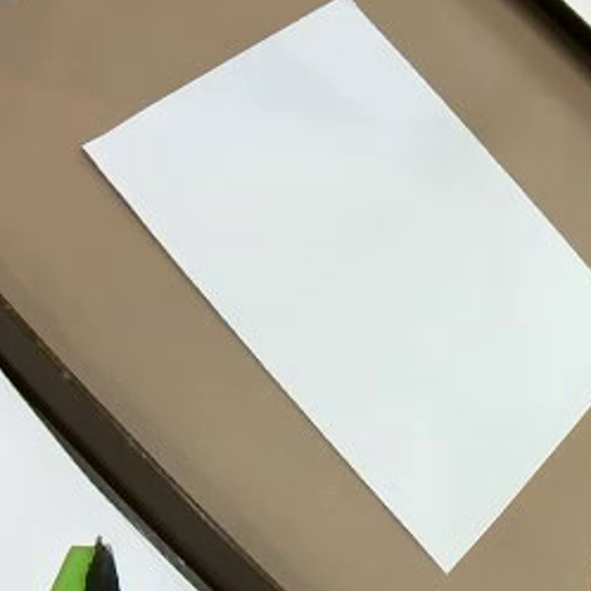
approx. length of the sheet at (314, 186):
29 cm
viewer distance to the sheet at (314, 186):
48 cm
